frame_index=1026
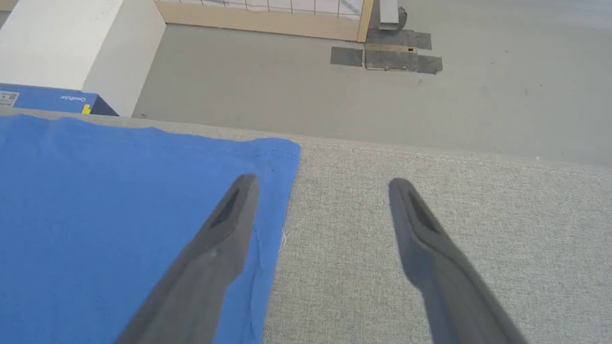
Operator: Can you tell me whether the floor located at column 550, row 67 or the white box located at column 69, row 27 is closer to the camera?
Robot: Comparing the floor located at column 550, row 67 and the white box located at column 69, row 27, the smaller distance from the camera belongs to the white box.
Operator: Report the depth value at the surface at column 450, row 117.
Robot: The distance from the camera to the surface at column 450, row 117 is 67.4 centimeters.
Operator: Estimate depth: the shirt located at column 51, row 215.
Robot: The depth at the shirt located at column 51, row 215 is 24.0 centimeters.
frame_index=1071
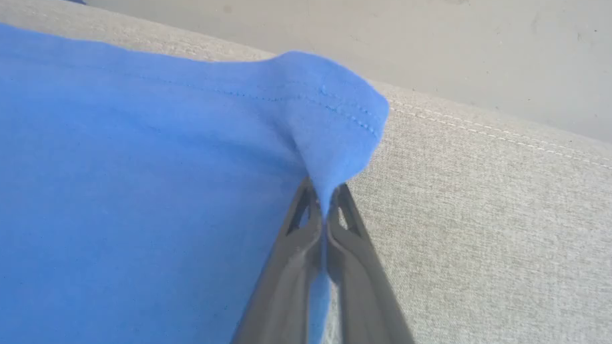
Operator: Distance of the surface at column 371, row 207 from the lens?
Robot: Looking through the camera, the surface at column 371, row 207 is about 17.0 centimeters away.
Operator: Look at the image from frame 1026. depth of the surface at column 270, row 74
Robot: Looking through the camera, the surface at column 270, row 74 is about 72.2 centimeters away.
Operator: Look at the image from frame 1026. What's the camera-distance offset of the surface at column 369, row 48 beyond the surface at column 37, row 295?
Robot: Taking the surface at column 37, row 295 as the reference, the surface at column 369, row 48 is farther away by 51.7 centimeters.
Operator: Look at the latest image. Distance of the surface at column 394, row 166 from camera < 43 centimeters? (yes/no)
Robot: yes
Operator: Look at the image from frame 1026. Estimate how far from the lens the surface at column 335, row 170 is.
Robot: The z-distance from the camera to the surface at column 335, row 170 is 26.4 centimeters.
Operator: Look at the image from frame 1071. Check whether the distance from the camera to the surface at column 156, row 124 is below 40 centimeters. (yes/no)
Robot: yes
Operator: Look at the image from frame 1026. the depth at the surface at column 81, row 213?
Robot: The camera is separated from the surface at column 81, row 213 by 24.0 centimeters.
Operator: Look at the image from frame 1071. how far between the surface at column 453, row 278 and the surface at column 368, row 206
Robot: Going straight from the surface at column 453, row 278 to the surface at column 368, row 206 covers 5.6 centimeters.
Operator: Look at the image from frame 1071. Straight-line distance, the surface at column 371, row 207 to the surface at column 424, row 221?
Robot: The distance separating the surface at column 371, row 207 and the surface at column 424, row 221 is roughly 2.9 centimeters.
